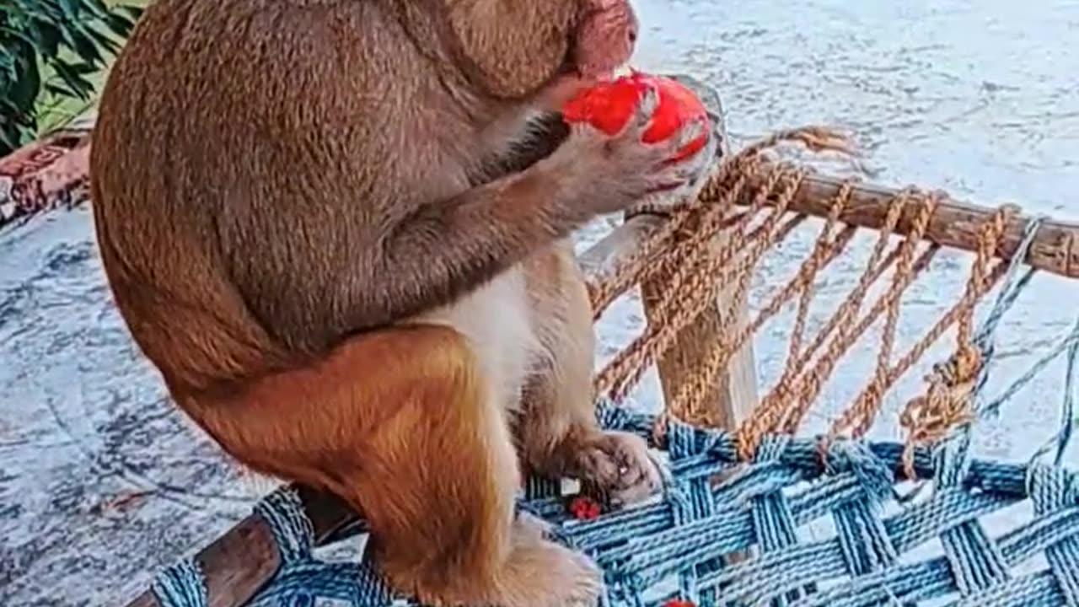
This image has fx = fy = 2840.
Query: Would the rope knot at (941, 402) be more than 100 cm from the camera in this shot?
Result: Yes.
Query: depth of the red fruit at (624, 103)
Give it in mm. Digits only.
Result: 1454
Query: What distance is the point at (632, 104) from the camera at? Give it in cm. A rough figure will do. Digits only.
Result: 146
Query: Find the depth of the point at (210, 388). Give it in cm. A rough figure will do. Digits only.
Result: 148
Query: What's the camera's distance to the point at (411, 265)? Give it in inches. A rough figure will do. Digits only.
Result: 56
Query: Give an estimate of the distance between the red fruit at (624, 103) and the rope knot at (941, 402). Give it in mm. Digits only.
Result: 273
